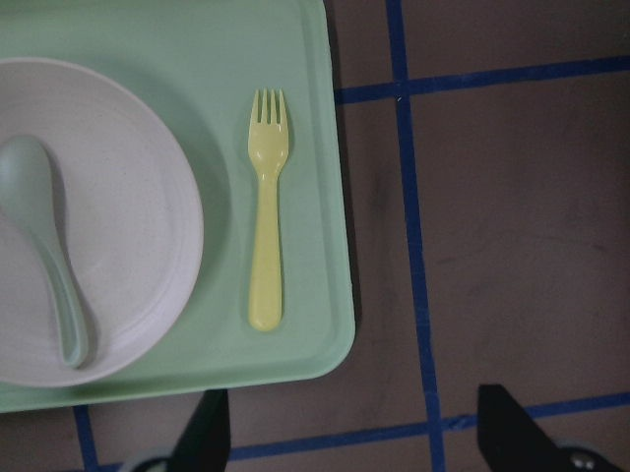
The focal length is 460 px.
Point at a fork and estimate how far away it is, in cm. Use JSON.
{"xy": [268, 211], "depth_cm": 30.1}
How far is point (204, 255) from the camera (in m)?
0.305
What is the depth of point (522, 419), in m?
0.123
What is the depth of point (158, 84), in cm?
29.2
